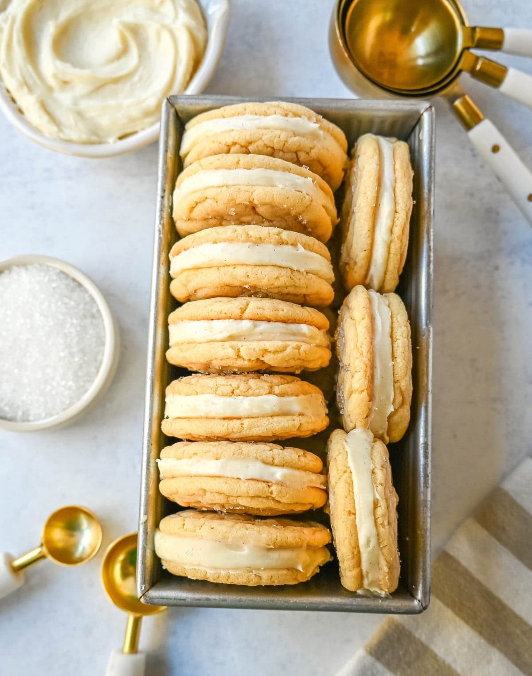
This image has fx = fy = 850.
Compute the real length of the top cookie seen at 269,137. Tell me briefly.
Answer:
2.9 inches or so.
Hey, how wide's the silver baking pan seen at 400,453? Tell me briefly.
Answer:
5.0 inches wide.
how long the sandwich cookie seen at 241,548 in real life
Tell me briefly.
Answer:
My estimate is 2.9 inches.
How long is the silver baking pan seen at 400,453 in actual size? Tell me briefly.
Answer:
Best guess, 9.1 inches.
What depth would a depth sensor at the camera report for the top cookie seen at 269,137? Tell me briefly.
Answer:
I'd say 15.1 inches.
